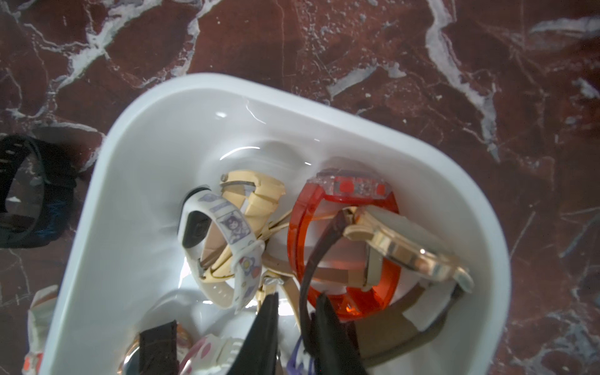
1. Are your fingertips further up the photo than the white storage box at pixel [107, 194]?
No.
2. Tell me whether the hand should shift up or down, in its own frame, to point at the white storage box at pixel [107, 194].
The gripper should go up.
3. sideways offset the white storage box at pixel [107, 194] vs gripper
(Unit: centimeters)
8.7cm to the left.
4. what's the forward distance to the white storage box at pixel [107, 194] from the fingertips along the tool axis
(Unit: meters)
Estimated 0.021m.
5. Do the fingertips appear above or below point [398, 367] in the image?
The fingertips appear above point [398, 367] in the image.
